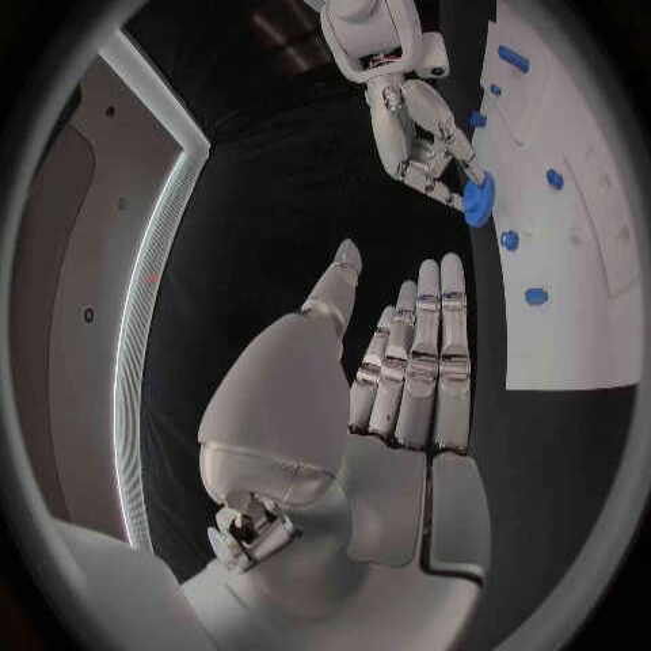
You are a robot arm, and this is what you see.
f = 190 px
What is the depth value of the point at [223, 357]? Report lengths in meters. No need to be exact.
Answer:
0.70 m.
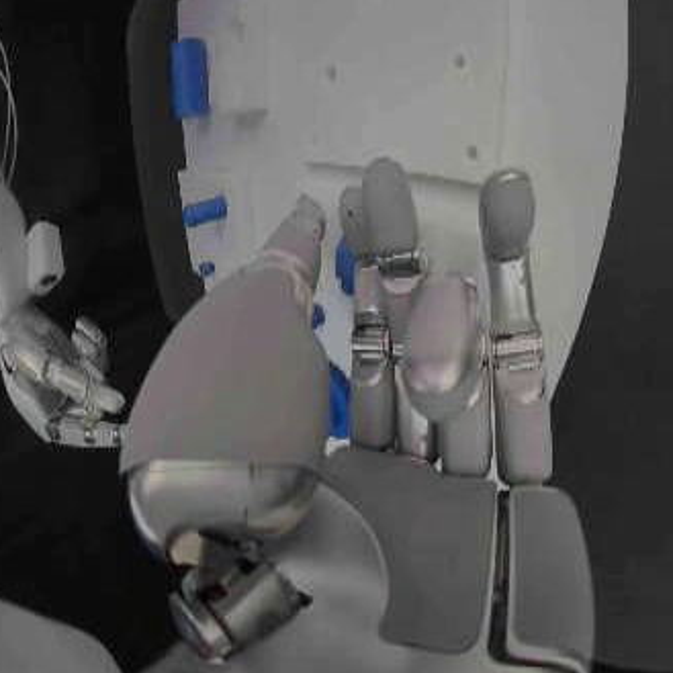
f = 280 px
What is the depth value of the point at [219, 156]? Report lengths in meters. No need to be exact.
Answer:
0.22 m.
